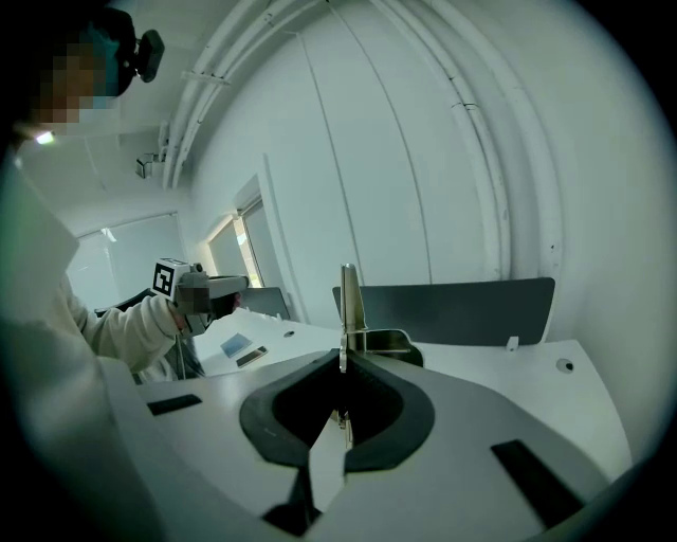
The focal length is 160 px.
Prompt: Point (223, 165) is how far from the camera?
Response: 1134 millimetres

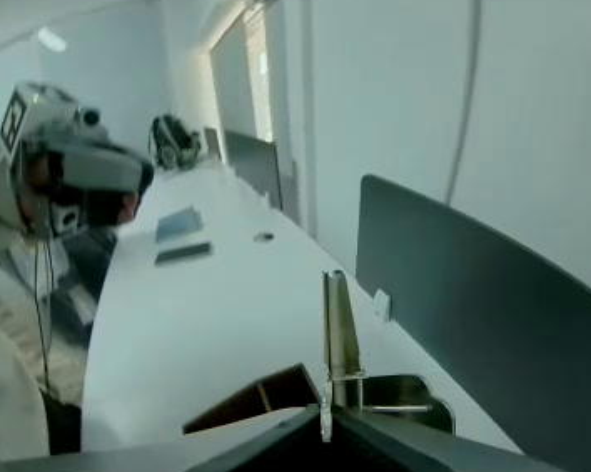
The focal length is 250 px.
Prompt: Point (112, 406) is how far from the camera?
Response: 320 millimetres

